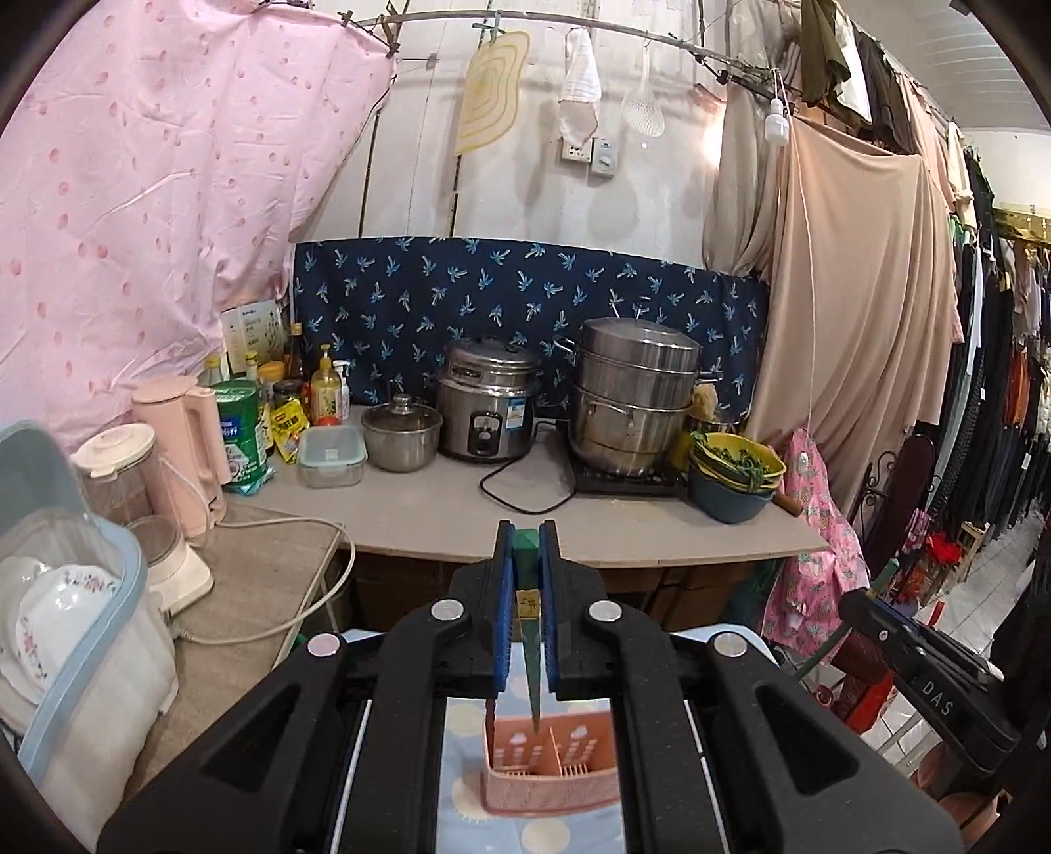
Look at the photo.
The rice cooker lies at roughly 881mm from the camera.
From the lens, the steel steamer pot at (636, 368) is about 791mm away.
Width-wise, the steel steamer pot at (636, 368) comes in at 270mm.
